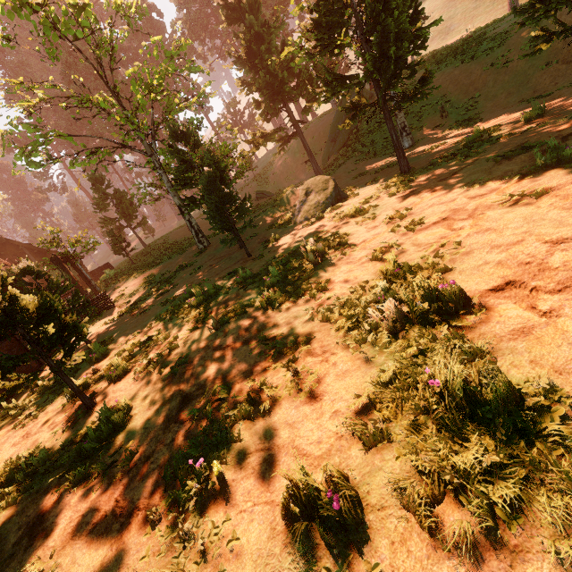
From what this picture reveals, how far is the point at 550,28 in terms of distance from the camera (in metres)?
14.0

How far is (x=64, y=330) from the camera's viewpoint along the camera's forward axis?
5578mm

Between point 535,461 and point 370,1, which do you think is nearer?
point 535,461

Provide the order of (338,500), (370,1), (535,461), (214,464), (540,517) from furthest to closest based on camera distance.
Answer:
(370,1) → (214,464) → (338,500) → (535,461) → (540,517)

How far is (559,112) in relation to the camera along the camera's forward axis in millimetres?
9094

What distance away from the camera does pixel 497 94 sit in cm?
1510

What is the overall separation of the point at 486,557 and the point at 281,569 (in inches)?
57.1

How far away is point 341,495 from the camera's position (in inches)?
97.6

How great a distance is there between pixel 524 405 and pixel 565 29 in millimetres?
12249

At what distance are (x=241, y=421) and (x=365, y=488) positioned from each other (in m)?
1.91

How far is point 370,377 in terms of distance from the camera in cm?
337

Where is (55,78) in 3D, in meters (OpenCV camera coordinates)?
(-44.51, -40.19, 55.31)

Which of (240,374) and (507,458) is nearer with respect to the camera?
(507,458)

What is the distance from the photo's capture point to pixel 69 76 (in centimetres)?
3966

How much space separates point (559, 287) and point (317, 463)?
3340 millimetres

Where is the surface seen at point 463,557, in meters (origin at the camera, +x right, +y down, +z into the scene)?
(1.13, 1.73, 1.82)

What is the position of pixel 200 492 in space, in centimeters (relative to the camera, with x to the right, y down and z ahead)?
(-93, 226, 313)

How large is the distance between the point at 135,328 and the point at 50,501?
6654mm

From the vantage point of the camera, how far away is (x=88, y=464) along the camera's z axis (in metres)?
4.52

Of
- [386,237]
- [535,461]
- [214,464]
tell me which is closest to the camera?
[535,461]

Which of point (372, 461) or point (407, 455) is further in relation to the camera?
point (372, 461)

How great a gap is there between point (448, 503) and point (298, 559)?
4.00 feet

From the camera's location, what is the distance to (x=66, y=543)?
338cm
